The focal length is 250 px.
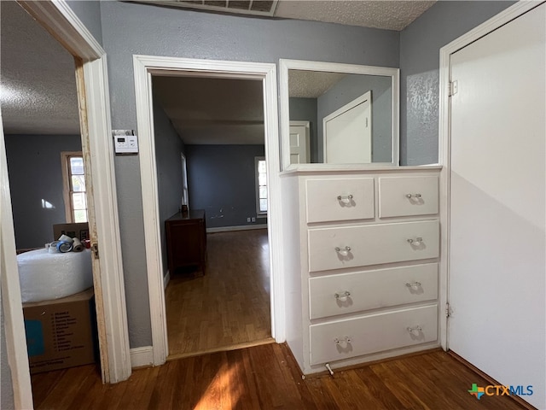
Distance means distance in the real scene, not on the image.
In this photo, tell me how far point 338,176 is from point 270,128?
0.58m

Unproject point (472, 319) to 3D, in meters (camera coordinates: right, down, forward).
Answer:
(1.15, 0.66, 1.45)

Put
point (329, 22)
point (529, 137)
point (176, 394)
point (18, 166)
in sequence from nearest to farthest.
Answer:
point (529, 137) → point (176, 394) → point (329, 22) → point (18, 166)

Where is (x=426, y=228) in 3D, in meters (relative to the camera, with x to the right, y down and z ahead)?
(0.95, 0.14, 1.55)

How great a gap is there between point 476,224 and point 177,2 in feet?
6.96

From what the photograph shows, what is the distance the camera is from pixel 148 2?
1445 mm

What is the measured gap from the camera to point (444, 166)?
1.54 m

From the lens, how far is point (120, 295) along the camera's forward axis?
147cm

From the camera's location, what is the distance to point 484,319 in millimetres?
1382

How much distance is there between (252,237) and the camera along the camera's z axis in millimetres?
5801

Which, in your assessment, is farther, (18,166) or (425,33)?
(18,166)

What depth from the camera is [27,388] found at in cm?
77

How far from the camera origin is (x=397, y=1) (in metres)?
1.50

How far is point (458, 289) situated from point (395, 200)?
2.22 ft

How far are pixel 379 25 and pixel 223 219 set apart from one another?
5.55m

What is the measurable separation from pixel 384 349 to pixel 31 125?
5370 millimetres

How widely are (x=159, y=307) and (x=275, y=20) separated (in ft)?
6.50

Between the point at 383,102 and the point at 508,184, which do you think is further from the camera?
the point at 383,102

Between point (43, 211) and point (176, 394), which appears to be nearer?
point (176, 394)

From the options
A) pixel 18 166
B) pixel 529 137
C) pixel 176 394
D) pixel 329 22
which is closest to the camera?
pixel 529 137

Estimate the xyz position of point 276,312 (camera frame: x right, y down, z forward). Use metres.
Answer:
(0.03, 0.75, 1.77)

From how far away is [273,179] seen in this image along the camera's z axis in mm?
1683

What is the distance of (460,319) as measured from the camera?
153 centimetres
